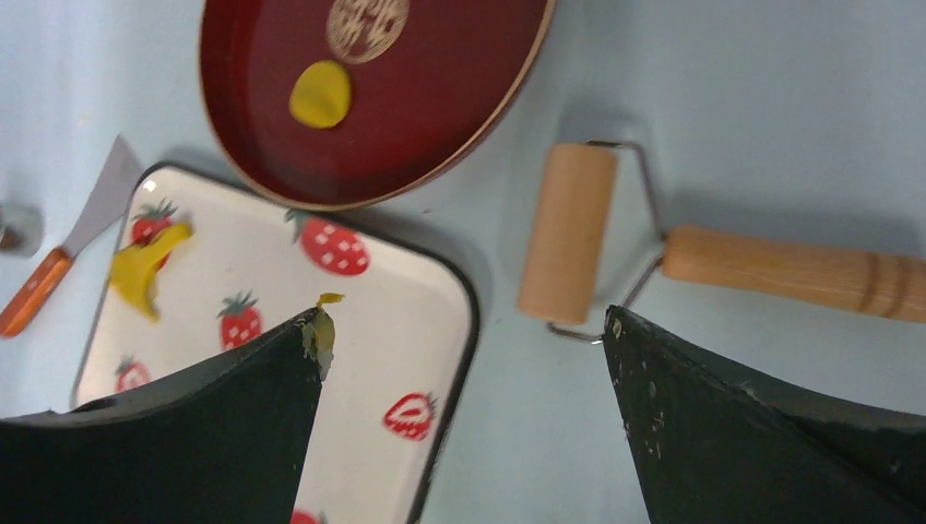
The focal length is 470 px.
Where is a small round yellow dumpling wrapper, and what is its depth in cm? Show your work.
Position in the image: (319, 97)
Opposite edges: (320, 61), (320, 128)
Size in pixels = 128 - 61 = 67 px
Physical size ≈ 5.3 cm
Distance from the camera = focal length * physical size / size in pixels = 470 * 5.3 / 67 = 37.2 cm
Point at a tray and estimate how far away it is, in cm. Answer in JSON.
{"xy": [264, 257], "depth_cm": 37.1}
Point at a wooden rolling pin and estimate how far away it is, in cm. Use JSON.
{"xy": [866, 283], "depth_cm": 20.3}
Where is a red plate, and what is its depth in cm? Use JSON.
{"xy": [435, 55], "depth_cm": 32.5}
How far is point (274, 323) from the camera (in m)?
0.360
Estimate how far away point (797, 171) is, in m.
0.238
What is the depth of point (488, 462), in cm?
28.6
